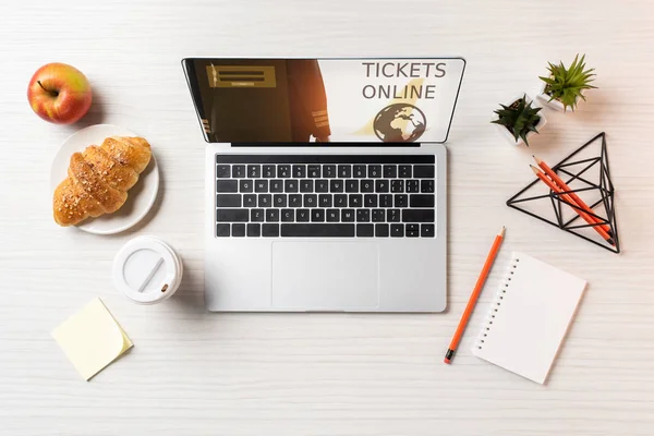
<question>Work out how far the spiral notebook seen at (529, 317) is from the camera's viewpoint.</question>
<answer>The estimated depth of the spiral notebook seen at (529, 317) from the camera is 105.3 centimeters.</answer>
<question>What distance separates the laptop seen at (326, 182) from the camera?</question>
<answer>The distance between the lens and the laptop seen at (326, 182) is 105.8 centimeters.</answer>
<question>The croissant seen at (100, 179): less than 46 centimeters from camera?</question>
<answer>No.</answer>
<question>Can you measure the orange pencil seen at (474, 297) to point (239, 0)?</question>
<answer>The estimated distance from point (239, 0) to the orange pencil seen at (474, 297) is 48.1 centimeters.</answer>
